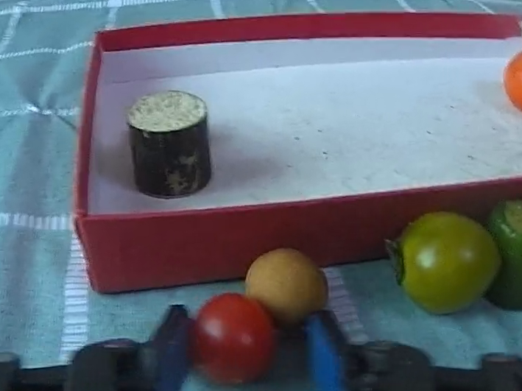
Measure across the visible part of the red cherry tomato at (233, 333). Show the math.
Actual size ≈ 2.6 cm
Endpoints: (233, 292), (233, 384)
Size in pixels = 384 - 292 = 92 px
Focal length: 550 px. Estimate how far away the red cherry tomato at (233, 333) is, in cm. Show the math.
Distance = focal length * actual size / size in pixels = 550 * 2.6 / 92 = 15.5 cm
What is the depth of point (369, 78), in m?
0.339
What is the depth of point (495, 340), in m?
0.173
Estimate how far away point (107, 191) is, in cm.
23.6
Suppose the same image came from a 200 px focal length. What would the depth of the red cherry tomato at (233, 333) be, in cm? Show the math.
Distance = focal length * actual size / size in pixels = 200 * 2.6 / 92 = 5.7 cm
